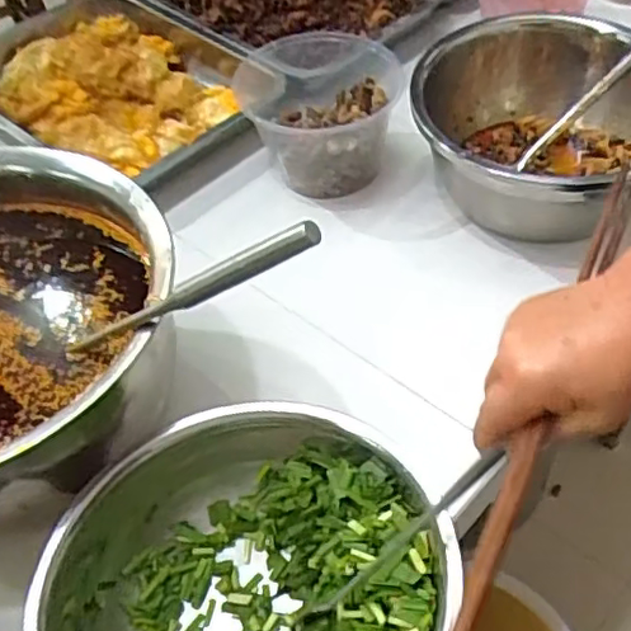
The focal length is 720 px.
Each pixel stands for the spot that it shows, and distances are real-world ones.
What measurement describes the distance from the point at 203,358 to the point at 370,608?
283 millimetres

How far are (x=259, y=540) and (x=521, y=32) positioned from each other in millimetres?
605

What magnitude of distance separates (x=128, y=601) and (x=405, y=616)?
203 mm

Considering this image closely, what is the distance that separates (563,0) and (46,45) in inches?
25.80

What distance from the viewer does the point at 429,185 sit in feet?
2.579

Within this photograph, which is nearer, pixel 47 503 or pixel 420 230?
pixel 47 503

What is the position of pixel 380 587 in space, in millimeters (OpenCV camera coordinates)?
(41, 175, 452)

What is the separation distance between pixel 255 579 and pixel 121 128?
0.576 meters

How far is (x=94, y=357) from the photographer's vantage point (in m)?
0.537

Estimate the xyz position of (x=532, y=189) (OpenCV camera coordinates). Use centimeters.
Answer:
(19.3, -11.1, 63.8)

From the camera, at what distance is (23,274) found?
23.67 inches

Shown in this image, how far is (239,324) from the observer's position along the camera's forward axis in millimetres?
685

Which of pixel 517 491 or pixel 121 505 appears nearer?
pixel 517 491

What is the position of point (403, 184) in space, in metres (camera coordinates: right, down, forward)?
(0.096, -0.139, 0.788)

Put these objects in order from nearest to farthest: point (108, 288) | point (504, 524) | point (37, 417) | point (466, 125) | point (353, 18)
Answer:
point (504, 524) → point (37, 417) → point (108, 288) → point (466, 125) → point (353, 18)

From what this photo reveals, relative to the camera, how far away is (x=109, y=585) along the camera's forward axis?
19.93 inches

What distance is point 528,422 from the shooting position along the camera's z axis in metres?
0.364

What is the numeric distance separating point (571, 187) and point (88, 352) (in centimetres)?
41.2

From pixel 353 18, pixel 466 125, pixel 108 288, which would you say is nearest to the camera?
pixel 108 288

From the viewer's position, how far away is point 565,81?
79.6 cm

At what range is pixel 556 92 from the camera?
807 mm

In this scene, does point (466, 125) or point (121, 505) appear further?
point (466, 125)

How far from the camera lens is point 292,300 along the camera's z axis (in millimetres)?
710
